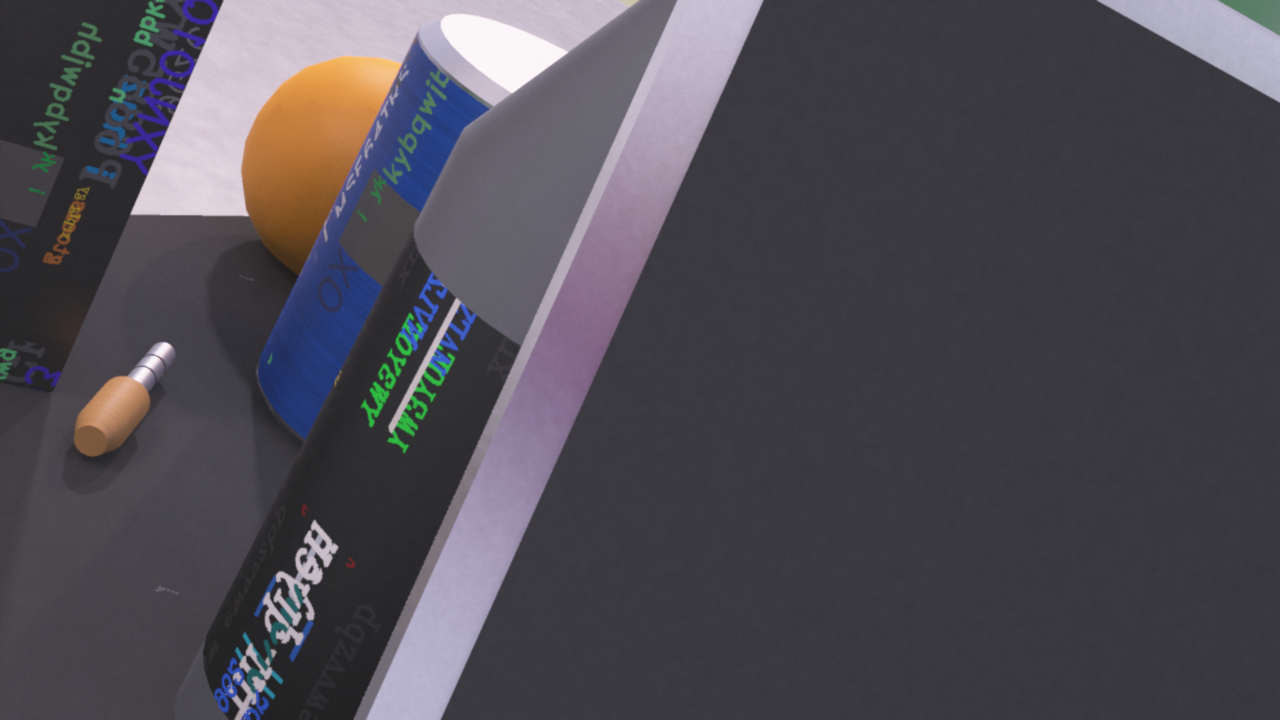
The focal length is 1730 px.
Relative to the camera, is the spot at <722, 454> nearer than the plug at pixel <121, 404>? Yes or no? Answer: Yes.
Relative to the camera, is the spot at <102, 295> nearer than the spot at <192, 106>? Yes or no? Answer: Yes.
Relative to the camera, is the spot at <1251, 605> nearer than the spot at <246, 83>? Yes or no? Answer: Yes.
